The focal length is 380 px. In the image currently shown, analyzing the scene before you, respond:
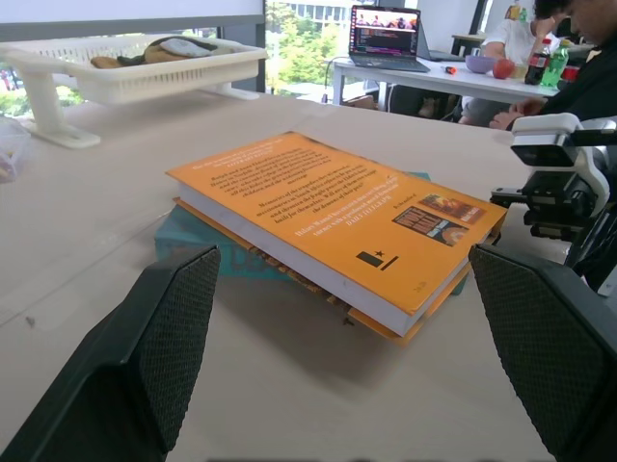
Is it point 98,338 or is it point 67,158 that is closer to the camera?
point 98,338

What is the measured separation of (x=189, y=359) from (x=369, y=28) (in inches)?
61.24

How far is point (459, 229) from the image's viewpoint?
26.4 cm

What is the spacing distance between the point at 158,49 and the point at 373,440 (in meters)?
0.644

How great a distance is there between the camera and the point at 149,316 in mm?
65

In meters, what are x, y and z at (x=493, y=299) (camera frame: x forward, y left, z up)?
(0.092, -0.044, -0.016)

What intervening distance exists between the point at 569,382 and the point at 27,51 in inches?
26.53

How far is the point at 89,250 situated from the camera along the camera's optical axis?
0.289m

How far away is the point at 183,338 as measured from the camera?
77 mm

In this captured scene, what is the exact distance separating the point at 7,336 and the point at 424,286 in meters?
0.243

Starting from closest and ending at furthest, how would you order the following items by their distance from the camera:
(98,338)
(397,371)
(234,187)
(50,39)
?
1. (98,338)
2. (397,371)
3. (234,187)
4. (50,39)

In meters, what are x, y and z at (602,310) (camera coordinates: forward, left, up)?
(0.065, -0.050, -0.013)

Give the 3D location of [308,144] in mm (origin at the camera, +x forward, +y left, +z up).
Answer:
(383, 0, 89)

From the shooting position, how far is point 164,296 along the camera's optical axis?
0.070 meters

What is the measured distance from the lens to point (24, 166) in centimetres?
41.2

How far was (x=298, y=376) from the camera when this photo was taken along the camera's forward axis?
8.37 inches

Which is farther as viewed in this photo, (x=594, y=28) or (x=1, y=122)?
(x=594, y=28)

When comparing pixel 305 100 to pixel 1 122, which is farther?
pixel 305 100

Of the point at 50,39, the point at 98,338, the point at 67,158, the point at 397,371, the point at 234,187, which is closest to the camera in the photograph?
the point at 98,338

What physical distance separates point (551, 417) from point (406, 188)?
25.2 centimetres

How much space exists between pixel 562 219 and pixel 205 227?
28.7 centimetres

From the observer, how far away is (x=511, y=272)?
0.084 m

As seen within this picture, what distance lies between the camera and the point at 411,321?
208mm
